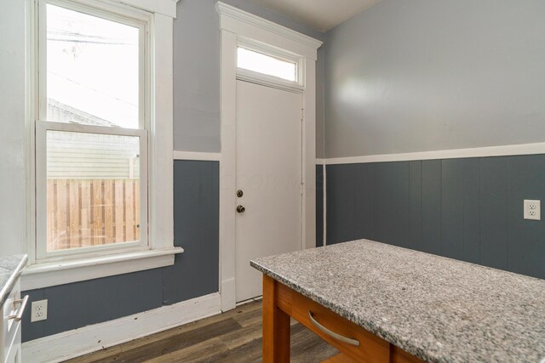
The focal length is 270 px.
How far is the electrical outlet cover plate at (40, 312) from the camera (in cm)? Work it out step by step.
Edges: (39, 300), (39, 321)
Physical span ≈ 13.1 cm
Span in pixels = 321 − 300 = 21 px
Depth = focal length × physical span ÷ span in pixels = 270 × 13.1 ÷ 21 = 168.4 cm
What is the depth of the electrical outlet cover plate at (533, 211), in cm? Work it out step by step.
Edges: (532, 199), (532, 220)
Physical span ≈ 12.6 cm
Span in pixels = 220 − 199 = 21 px
Depth = focal length × physical span ÷ span in pixels = 270 × 12.6 ÷ 21 = 162.0 cm
